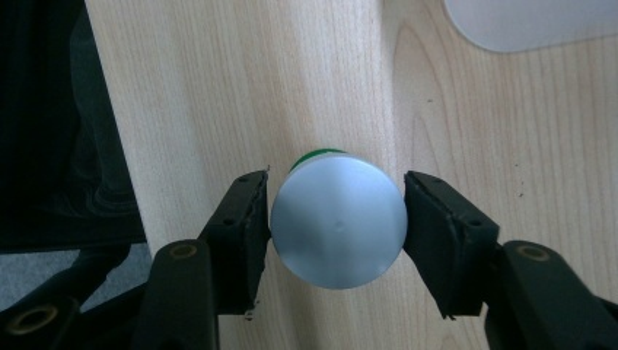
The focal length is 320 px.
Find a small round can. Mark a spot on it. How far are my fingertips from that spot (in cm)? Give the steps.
Where the fingertips would meet: pixel (333, 193), depth ≈ 11.2 cm
Small round can: pixel (338, 228), depth ≈ 8.4 cm
Ahead = object depth − fingertip depth = 8.4 − 11.2 = -2.8 cm
Right of the fingertips ≈ -0.1 cm
Down from the fingertips ≈ 0.8 cm
Total distance = √(ahead² + right² + down²) = √((-2.8)² + (-0.1)² + 0.8²) = 2.9 cm
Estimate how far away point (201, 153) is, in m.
0.144
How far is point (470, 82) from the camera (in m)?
0.139
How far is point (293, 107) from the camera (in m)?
0.141
